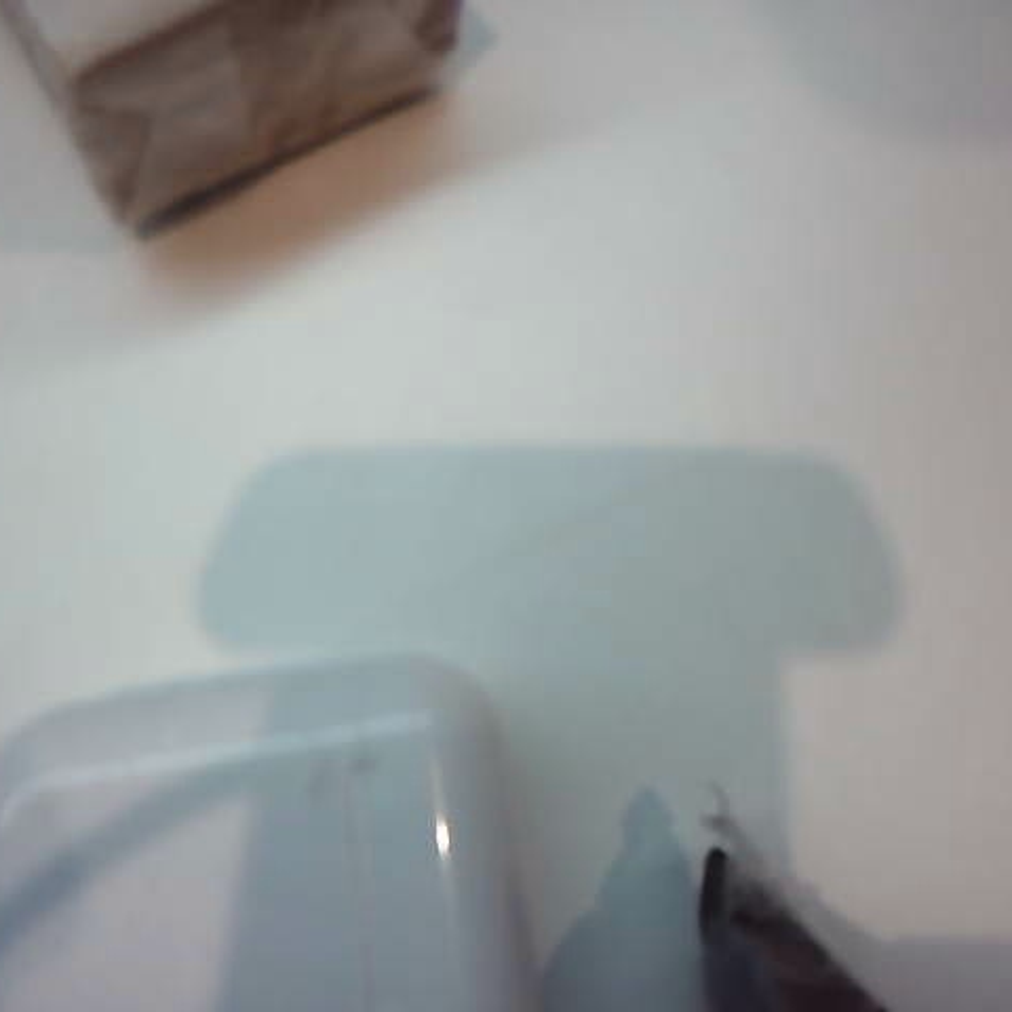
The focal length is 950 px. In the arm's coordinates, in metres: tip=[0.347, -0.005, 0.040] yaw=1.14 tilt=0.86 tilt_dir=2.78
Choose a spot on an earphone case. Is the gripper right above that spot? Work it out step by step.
Earphone case: pixel (243, 846)
Going straight down, the gripper lands at: (333, 891)
Offset right in the picture ≈ -0.007 m
Offset up in the picture ≈ 0.003 m
Picture right, in the arm's axes = (cos(yaw), sin(yaw)) = (cos(1.14), sin(1.14)) = (0.418, 0.909)
Picture up, in the arm's axes = (-sin(yaw), cos(yaw)) = (-0.909, 0.418)
Move = offset right × picture right + offset up × picture up = -0.007 × (0.418, 0.909) + 0.003 × (-0.909, 0.418) = (-0.006, -0.005) m
Goal = tip + move = (0.347, -0.005) + (-0.006, -0.005) = (0.341, -0.010) m
Distance to move = √((-0.006)² + (-0.005)²) = 0.008 m
Lined up (within 0.02 m)? 0.008 < 0.02, so yes
